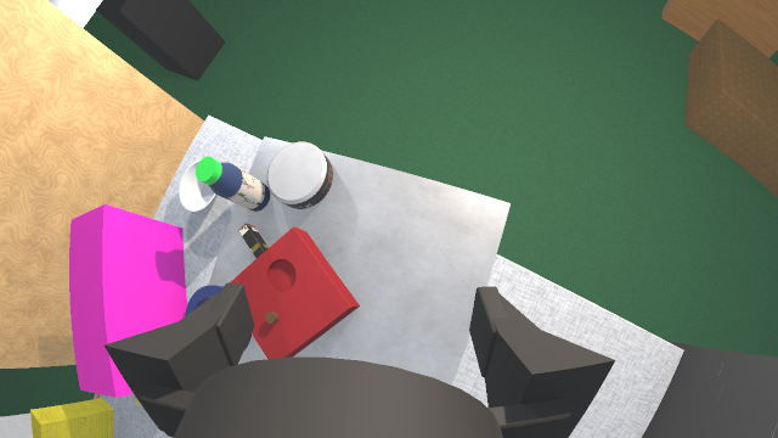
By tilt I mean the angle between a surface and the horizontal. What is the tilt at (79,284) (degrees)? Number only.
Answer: 0
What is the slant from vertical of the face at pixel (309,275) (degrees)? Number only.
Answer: 90
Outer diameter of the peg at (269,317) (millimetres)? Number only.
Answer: 13
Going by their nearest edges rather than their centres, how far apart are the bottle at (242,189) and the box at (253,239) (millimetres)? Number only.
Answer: 21
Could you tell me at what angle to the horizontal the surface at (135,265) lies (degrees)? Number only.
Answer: 90
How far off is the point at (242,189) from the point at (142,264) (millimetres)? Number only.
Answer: 179
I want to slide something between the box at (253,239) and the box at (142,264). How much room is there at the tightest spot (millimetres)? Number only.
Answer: 125
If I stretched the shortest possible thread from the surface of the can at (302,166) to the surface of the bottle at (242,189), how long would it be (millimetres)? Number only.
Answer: 12
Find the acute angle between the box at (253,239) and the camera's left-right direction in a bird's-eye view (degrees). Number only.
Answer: 50
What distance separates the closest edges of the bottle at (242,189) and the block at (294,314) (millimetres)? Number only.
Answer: 70
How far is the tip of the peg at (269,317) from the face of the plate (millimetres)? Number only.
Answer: 11
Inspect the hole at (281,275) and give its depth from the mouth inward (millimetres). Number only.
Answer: 8
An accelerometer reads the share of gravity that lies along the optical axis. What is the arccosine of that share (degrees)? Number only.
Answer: 16
